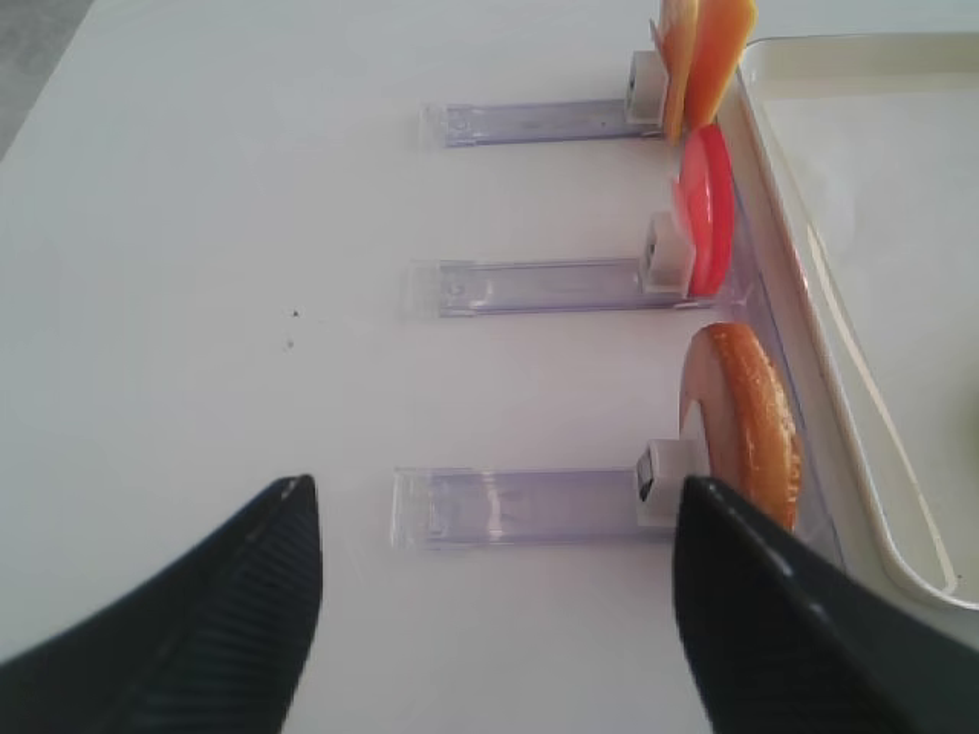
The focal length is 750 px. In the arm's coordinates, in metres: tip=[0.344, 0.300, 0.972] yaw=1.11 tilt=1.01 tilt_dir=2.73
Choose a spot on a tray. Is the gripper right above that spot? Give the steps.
Tray: at (865, 121)
Spot straight below the gripper: (538, 726)
Error right in the picture ≈ 0.220 m
Error up in the picture ≈ 0.333 m
Picture right, in the arm's axes = (cos(yaw), sin(yaw)) = (cos(1.11), sin(1.11)) = (0.445, 0.896)
Picture up, in the arm's axes = (-sin(yaw), cos(yaw)) = (-0.896, 0.445)
Move = error right × picture right + error up × picture up = 0.220 × (0.445, 0.896) + 0.333 × (-0.896, 0.445) = (-0.200, 0.345) m
New position = tip + move = (0.344, 0.300) + (-0.200, 0.345) = (0.144, 0.645) m
Distance to move = √((-0.200)² + 0.345²) = 0.399 m
Lined up (within 0.02 m)? 0.399 ≥ 0.02, so no
